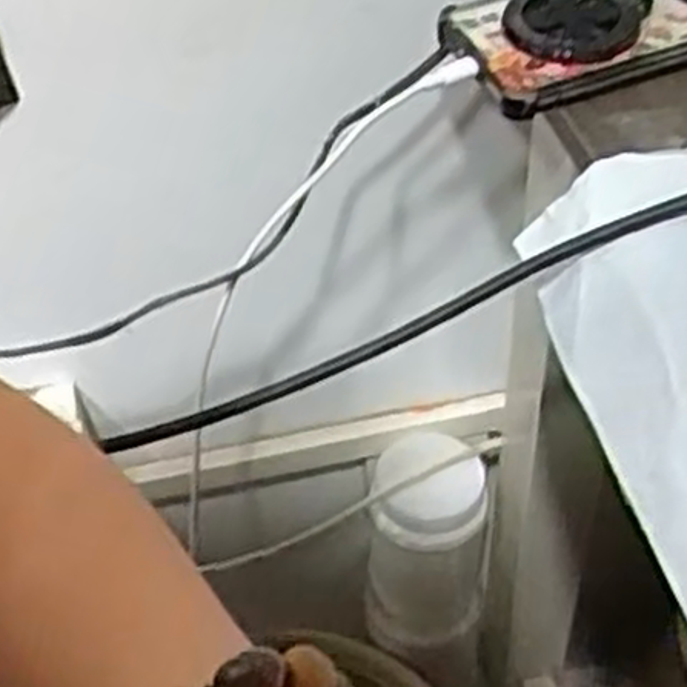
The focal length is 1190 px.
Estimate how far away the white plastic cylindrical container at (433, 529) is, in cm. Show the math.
Edge pixels: (431, 430), (421, 649)
Actual size ≈ 15.1 cm
Apparent size = √((431 − 421)² + (649 − 430)²) = 219 px
Depth = focal length × actual size / apparent size = 1190 × 15.1 / 219 = 82.1 cm
